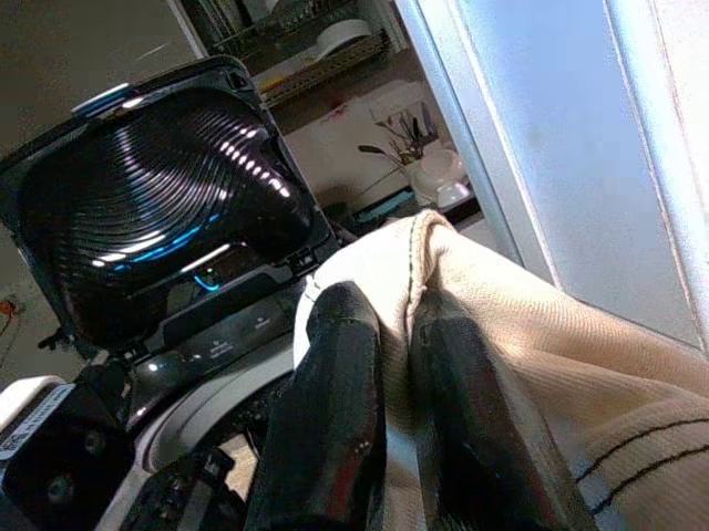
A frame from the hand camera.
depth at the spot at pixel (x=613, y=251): 27.9 cm
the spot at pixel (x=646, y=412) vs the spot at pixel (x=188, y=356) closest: the spot at pixel (x=646, y=412)
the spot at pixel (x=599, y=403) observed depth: 8.0 cm
